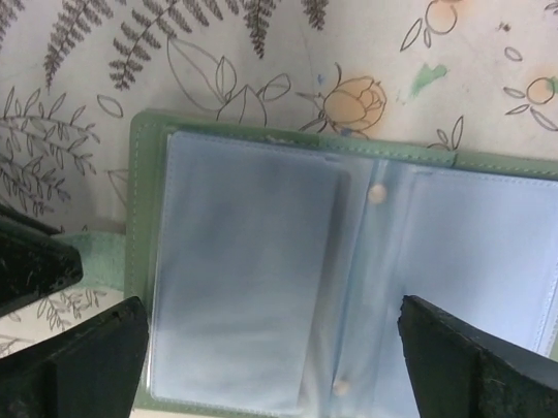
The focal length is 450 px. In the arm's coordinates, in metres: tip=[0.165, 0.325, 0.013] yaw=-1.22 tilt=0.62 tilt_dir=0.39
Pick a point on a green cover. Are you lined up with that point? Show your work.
Green cover: at (154, 126)
Going straight down, the gripper lands at: (273, 307)
Error right in the image: about -0.037 m
Error up in the image: about 0.059 m
Image right, in the arm's axes = (cos(yaw), sin(yaw)) = (cos(-1.22), sin(-1.22)) = (0.344, -0.939)
Image up, in the arm's axes = (-sin(yaw), cos(yaw)) = (0.939, 0.344)
Move = error right * image right + error up * image up = -0.037 * (0.344, -0.939) + 0.059 * (0.939, 0.344) = (0.043, 0.055) m
Goal = tip + move = (0.165, 0.325) + (0.043, 0.055) = (0.208, 0.380) m
Distance to move = sqrt(0.043^2 + 0.055^2) = 0.070 m
Lined up (within 0.02 m)? 0.070 >= 0.02, so no
